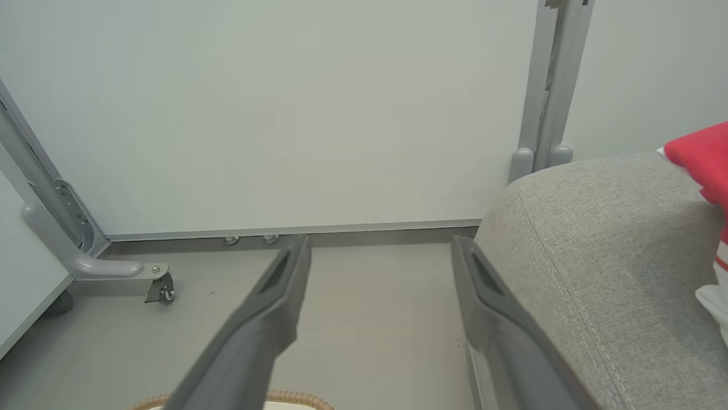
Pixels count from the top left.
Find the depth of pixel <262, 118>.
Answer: Pixel <262, 118> sits about 693mm away.
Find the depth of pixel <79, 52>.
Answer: Pixel <79, 52> sits about 655mm away.
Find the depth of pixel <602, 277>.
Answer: Pixel <602, 277> sits about 253mm away.
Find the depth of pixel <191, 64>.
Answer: Pixel <191, 64> sits about 651mm away.
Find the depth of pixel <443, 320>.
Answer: Pixel <443, 320> sits about 660mm away.
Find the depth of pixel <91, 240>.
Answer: Pixel <91, 240> sits about 889mm away.
